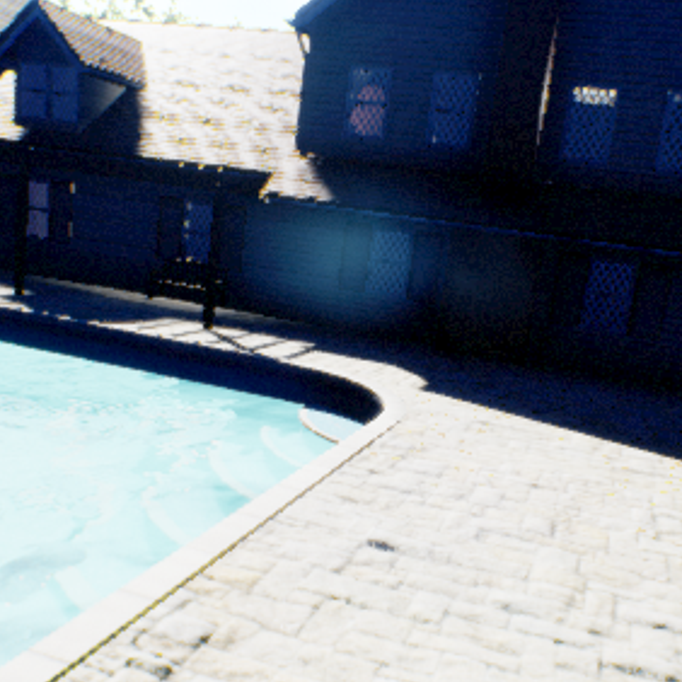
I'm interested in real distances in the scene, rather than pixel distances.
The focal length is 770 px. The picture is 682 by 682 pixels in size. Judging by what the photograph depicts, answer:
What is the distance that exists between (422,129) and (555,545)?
1249cm

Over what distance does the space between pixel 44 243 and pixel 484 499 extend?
55.7 ft

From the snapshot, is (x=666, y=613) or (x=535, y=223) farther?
(x=535, y=223)

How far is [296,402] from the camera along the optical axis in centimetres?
1385

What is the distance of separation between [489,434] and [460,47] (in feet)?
33.0

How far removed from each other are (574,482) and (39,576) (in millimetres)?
7091

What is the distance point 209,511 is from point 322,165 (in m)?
9.53

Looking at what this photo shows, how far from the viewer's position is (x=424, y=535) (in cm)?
691

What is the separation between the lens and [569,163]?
1649 centimetres

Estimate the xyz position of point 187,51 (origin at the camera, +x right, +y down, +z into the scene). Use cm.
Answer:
(-448, -856, 2362)

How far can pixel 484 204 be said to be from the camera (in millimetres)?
16426

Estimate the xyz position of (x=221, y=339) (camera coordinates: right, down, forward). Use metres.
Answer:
(-2.31, -0.01, 15.44)

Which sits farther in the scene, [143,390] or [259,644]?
[143,390]

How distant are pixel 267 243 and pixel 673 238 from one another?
369 inches

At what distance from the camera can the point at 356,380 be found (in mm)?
12935

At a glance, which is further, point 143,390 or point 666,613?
point 143,390

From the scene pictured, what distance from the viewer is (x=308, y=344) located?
16.1m

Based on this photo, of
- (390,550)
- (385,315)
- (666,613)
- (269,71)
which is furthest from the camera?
(269,71)

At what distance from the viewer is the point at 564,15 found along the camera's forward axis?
53.2ft

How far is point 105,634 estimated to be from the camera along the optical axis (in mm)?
4787

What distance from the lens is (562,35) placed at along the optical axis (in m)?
16.3

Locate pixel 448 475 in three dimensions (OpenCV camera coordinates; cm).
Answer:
(124, 153, 868)

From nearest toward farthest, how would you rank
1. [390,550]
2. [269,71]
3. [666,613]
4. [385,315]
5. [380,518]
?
[666,613]
[390,550]
[380,518]
[385,315]
[269,71]
